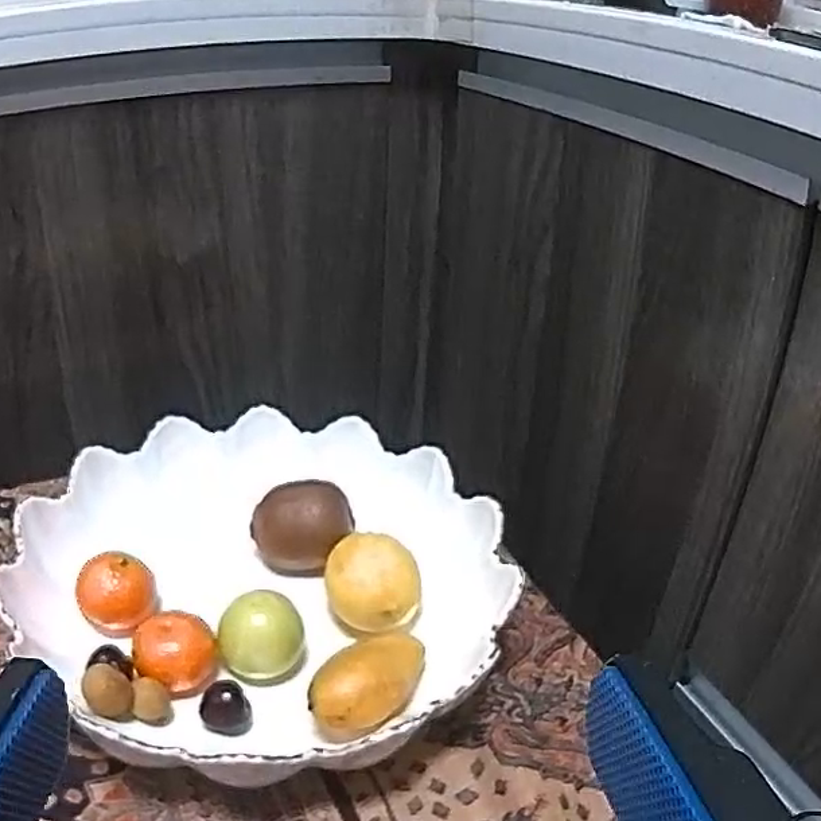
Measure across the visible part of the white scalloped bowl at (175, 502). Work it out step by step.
Real size ≈ 26.9 cm
Edge pixels: (13, 639), (498, 548)
Apparent size = √((498 − 13)² + (639 − 548)²) = 493 px
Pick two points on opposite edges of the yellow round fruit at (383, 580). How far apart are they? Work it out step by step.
Real size ≈ 5.1 cm
Edge pixels: (326, 588), (418, 576)
Apparent size = √((418 − 326)² + (588 − 576)²) = 93 px
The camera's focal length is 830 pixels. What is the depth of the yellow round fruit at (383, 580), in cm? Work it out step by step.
Depth = focal length × real size ÷ apparent size = 830 × 5.1 ÷ 93 = 45.5 cm
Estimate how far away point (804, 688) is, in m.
0.408
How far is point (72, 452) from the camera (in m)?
0.694
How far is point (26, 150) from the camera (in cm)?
55.4
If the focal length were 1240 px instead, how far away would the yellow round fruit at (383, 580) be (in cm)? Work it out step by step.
Depth = focal length × real size ÷ apparent size = 1240 × 5.1 ÷ 93 = 68.0 cm
